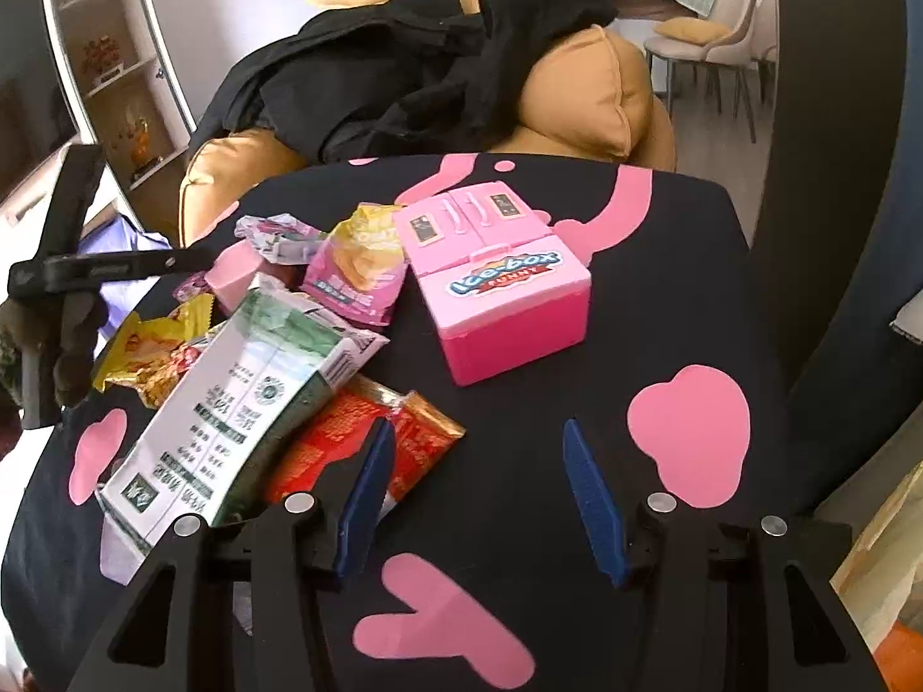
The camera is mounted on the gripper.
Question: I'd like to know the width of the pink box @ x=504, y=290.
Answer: 71mm

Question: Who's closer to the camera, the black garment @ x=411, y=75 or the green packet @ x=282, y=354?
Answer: the green packet

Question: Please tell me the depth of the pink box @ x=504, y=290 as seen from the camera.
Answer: 170mm

